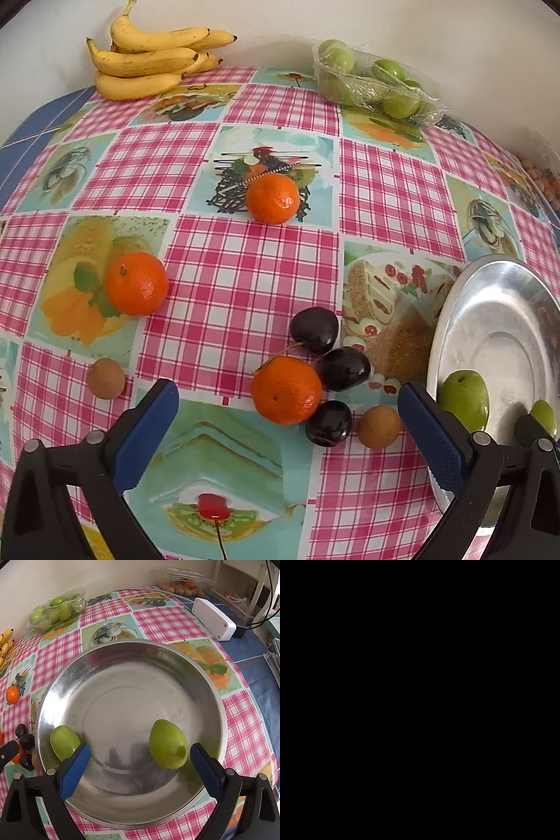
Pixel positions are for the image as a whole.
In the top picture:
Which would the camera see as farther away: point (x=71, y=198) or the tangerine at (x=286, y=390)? point (x=71, y=198)
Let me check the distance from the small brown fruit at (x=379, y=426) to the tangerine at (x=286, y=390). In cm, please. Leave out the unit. 6
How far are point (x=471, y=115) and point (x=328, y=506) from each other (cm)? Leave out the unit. 57
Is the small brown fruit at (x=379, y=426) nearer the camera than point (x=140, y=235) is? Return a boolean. true
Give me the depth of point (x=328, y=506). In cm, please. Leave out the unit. 11
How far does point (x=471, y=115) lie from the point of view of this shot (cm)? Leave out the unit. 31
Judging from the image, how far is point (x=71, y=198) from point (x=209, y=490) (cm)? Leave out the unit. 28
